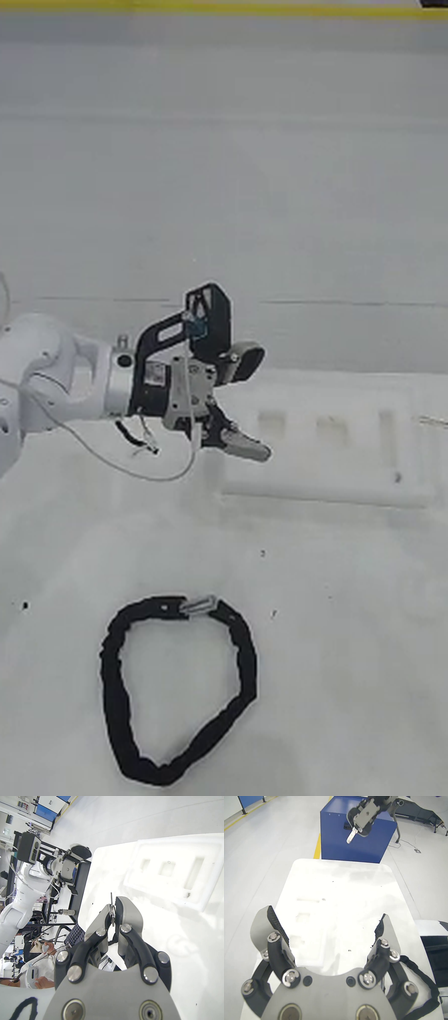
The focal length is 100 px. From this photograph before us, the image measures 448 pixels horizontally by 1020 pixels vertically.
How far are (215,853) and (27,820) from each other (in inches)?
256.25

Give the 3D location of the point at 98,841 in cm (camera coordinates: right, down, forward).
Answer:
(-27.0, -125.2, 184.0)

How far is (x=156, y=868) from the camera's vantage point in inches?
13.79

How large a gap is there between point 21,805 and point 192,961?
662.6 cm

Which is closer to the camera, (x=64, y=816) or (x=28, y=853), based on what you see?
(x=28, y=853)

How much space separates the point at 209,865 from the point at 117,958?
50.5 cm

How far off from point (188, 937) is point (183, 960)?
7.6 centimetres

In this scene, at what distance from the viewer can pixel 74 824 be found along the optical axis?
2.855 meters

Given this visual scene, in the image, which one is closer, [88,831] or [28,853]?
[28,853]

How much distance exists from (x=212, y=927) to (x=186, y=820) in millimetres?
1099

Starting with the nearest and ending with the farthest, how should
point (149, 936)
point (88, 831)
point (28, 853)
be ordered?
point (28, 853) → point (149, 936) → point (88, 831)

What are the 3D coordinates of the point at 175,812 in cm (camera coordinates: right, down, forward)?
(63.0, -95.4, 87.0)

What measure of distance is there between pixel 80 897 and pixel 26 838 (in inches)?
41.70

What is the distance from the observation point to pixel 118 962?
496 mm

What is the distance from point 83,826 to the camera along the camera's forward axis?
2385 millimetres

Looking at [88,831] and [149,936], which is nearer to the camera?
[149,936]

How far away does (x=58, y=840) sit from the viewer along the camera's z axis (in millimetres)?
3906

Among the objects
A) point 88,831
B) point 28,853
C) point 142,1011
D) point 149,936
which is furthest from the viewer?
point 88,831

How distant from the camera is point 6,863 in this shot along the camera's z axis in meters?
4.147

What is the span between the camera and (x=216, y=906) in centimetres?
24.9

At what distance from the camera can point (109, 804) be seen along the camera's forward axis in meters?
1.683

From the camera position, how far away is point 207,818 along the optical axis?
0.684 meters

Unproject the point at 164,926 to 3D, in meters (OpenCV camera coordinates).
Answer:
(0.185, 0.065, 0.349)
